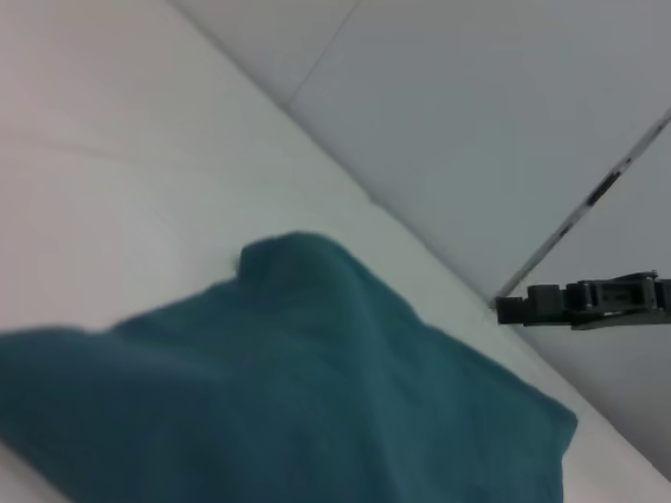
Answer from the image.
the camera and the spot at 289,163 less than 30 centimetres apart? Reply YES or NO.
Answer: NO
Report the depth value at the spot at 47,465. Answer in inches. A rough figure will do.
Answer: Approximately 10 inches
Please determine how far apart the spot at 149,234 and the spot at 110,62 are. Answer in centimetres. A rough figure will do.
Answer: Approximately 29 centimetres
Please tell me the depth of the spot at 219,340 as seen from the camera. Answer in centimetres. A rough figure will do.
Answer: Approximately 38 centimetres
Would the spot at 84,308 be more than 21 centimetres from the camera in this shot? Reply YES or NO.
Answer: YES
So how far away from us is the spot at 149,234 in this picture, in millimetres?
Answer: Approximately 436 millimetres
